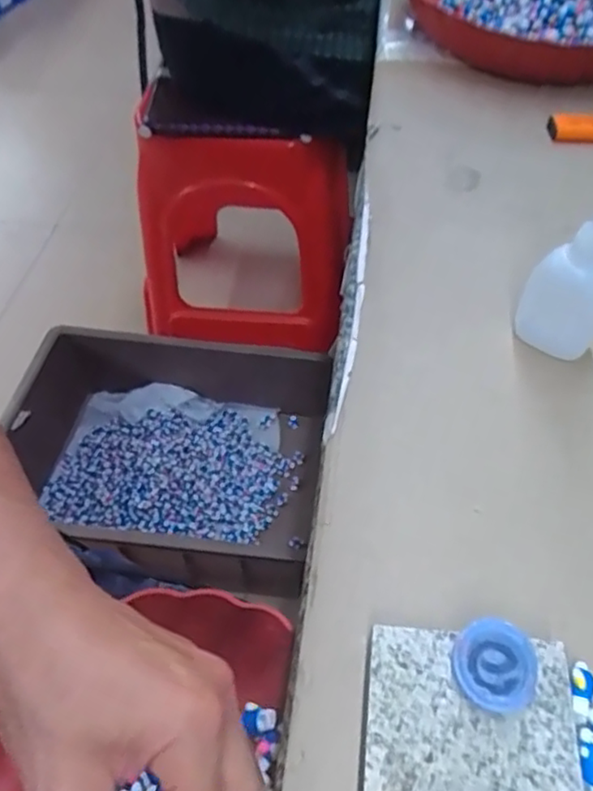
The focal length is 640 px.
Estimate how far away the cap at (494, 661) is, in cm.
23.4
